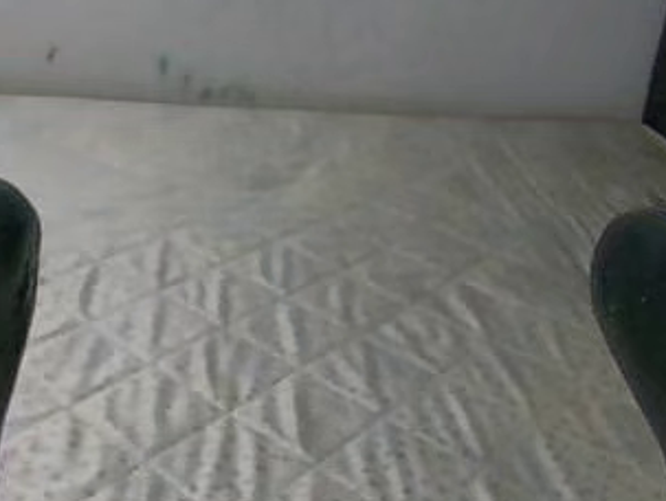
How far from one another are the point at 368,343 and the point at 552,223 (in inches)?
16.11

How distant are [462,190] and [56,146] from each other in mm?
570

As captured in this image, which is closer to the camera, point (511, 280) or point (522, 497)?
point (522, 497)

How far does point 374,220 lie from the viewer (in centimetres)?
114.2

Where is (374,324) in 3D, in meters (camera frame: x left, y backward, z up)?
(-0.042, -0.932, -0.074)

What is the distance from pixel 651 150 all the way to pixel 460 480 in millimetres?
873

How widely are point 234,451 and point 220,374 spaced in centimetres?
10.0

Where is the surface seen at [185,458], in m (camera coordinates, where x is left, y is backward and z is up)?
(0.118, -0.725, -0.165)

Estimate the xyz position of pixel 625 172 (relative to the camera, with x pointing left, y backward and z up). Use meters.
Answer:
(-0.435, -1.367, 0.119)

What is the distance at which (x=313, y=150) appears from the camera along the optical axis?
1317 mm

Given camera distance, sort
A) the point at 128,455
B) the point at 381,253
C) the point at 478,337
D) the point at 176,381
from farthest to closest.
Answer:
the point at 381,253 → the point at 478,337 → the point at 176,381 → the point at 128,455

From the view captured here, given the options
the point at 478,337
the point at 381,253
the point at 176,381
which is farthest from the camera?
the point at 381,253

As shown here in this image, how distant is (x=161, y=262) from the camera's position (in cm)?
98.2

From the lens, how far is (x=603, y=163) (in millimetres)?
1385

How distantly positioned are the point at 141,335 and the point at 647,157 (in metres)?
0.91

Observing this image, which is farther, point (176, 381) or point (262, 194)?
point (262, 194)

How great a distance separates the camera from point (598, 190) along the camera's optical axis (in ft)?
4.27

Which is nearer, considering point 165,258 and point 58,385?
point 58,385

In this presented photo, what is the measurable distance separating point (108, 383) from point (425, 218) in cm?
51.4

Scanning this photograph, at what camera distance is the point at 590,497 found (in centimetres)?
75.6

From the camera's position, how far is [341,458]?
0.75 m

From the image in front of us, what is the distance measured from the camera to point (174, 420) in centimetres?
76.3

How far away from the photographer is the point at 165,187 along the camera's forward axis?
1153mm
